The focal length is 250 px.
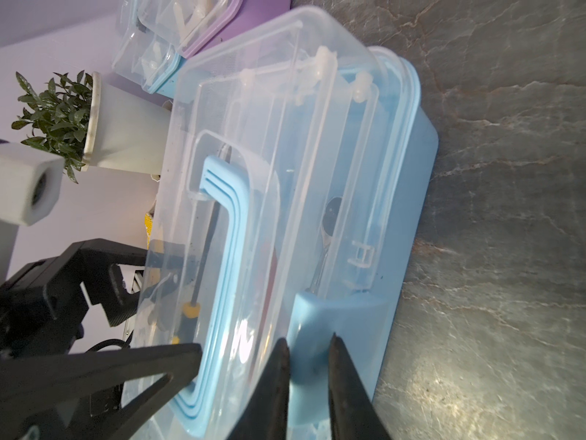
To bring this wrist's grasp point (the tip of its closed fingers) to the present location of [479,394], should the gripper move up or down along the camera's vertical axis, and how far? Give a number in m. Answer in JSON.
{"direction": "down", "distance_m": 0.046}

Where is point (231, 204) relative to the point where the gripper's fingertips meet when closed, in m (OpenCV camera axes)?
(-0.034, -0.056, 0.020)

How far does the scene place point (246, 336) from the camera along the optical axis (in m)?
0.108

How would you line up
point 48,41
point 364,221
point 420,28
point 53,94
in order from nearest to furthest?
point 364,221 → point 420,28 → point 53,94 → point 48,41

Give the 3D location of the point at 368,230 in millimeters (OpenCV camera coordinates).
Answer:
(35, 4, 111)

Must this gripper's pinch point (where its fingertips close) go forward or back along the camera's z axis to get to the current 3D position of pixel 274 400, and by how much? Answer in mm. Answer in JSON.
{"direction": "back", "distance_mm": 27}

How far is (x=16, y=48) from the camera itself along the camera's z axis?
452 millimetres

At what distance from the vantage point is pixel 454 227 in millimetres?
154

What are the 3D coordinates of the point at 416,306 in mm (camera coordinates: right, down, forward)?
(86, 55, 167)

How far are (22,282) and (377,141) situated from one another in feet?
0.702

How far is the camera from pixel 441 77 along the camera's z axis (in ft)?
0.541

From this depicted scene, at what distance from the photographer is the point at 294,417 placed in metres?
0.090

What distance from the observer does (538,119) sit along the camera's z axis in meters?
0.128

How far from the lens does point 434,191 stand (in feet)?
0.536

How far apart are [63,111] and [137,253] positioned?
0.368 metres

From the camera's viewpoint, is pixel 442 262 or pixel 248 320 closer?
pixel 248 320

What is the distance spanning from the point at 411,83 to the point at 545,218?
10.3 centimetres

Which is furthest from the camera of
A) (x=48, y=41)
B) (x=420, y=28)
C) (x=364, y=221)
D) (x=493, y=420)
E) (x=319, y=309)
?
(x=48, y=41)

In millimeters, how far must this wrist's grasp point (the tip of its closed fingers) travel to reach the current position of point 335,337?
14

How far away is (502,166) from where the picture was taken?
138 mm

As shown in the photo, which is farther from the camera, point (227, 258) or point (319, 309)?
point (227, 258)

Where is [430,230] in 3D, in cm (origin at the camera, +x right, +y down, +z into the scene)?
(9.4, 0.7, 16.4)

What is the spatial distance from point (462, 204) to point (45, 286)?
0.831ft

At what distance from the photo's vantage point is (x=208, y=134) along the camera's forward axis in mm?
149

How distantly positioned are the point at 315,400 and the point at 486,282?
11.9 centimetres

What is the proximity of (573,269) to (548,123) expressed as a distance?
0.238 feet

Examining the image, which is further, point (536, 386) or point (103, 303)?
point (103, 303)
